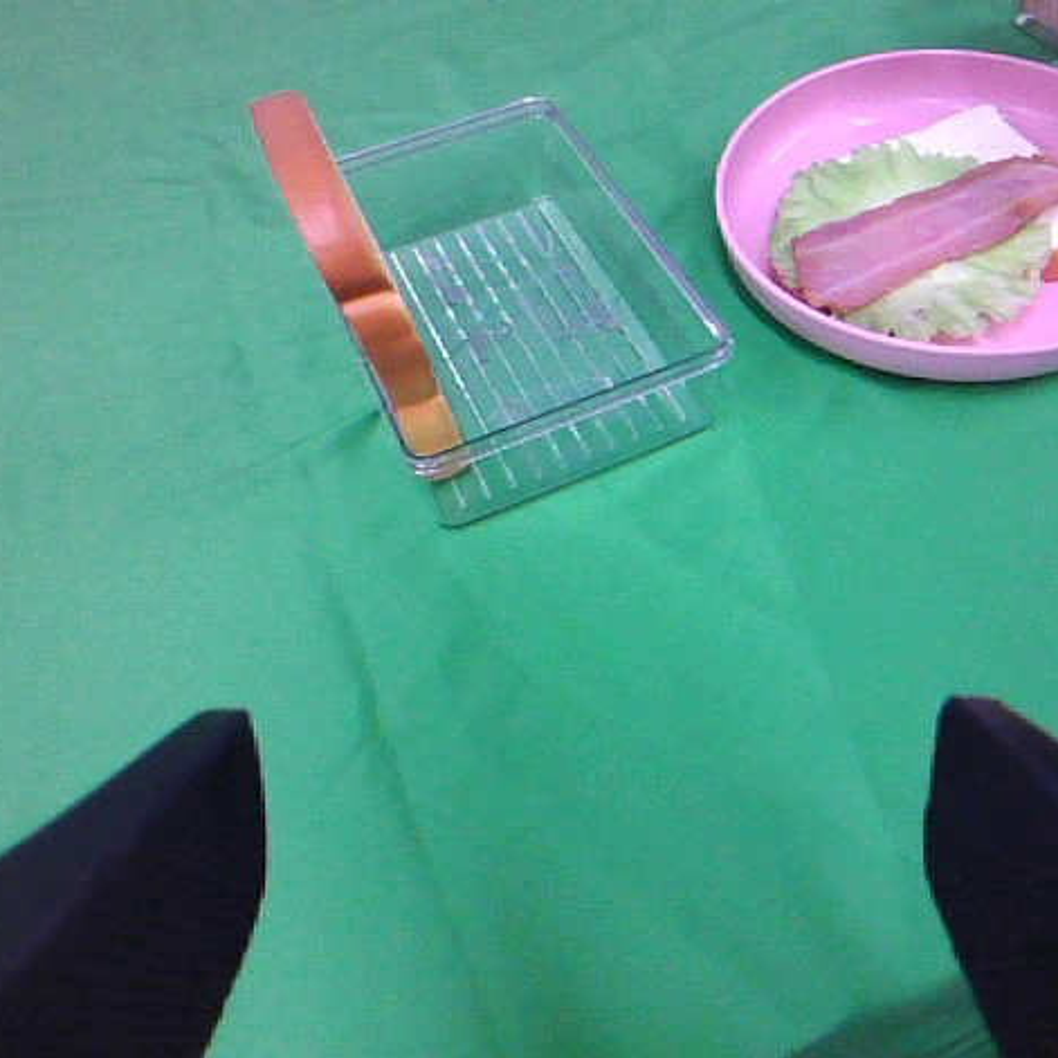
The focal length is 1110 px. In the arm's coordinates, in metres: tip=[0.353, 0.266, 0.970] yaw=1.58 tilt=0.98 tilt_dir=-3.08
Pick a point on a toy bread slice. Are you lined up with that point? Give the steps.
Toy bread slice: pixel (333, 225)
Where the gripper would land, going straight down: below the image
Error right in the image ≈ -0.090 m
Error up in the image ≈ 0.236 m
Image right, in the arm's axes = (cos(yaw), sin(yaw)) = (cos(1.58), sin(1.58)) = (-0.009, 1.000)
Image up, in the arm's axes = (-sin(yaw), cos(yaw)) = (-1.000, -0.009)
Move = error right × image right + error up × image up = -0.090 × (-0.009, 1.000) + 0.236 × (-1.000, -0.009) = (-0.235, -0.092) m
Goal = tip + move = (0.353, 0.266) + (-0.235, -0.092) = (0.118, 0.174) m
Length of the move = √((-0.235)² + (-0.092)²) = 0.252 m
Lined up (within 0.02 m)? 0.252 ≥ 0.02, so no
